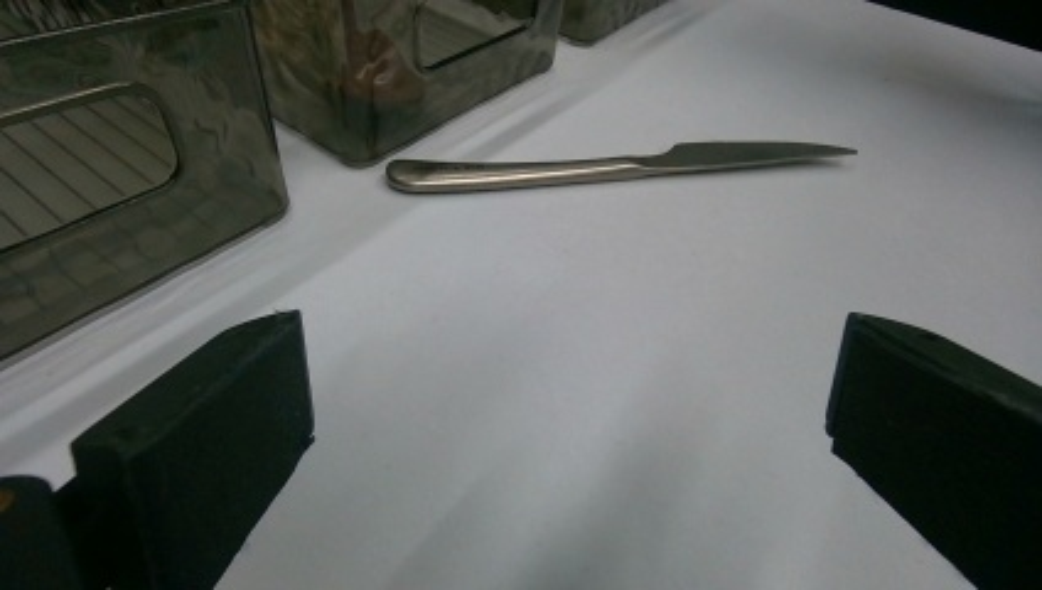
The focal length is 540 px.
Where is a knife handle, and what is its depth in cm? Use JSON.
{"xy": [414, 175], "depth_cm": 21.7}
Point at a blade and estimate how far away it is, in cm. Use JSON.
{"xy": [721, 153], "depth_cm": 26.1}
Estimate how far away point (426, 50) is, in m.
0.298
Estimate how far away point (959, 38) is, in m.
0.427
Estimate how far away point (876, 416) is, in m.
0.077
